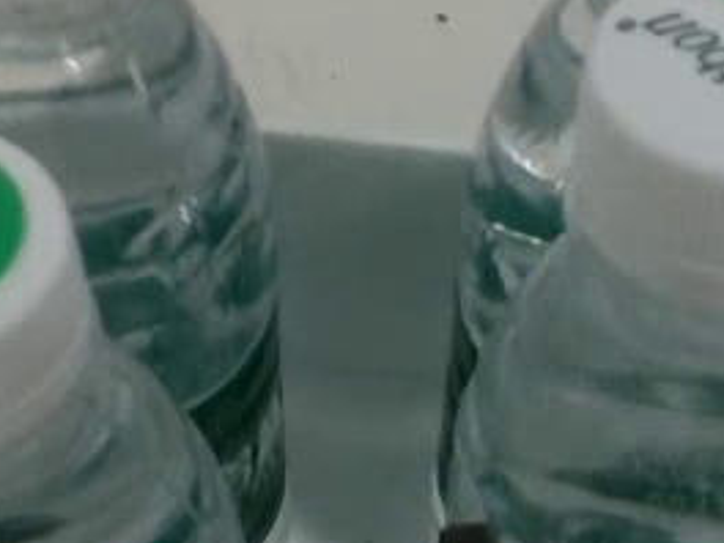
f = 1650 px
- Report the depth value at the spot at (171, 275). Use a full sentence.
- The image puts the spot at (171, 275) at a depth of 24.7 centimetres.
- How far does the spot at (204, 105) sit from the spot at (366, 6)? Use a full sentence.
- The Euclidean distance from the spot at (366, 6) to the spot at (204, 105) measures 23.8 centimetres.
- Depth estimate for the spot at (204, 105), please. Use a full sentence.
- The range from the camera to the spot at (204, 105) is 24.4 centimetres.
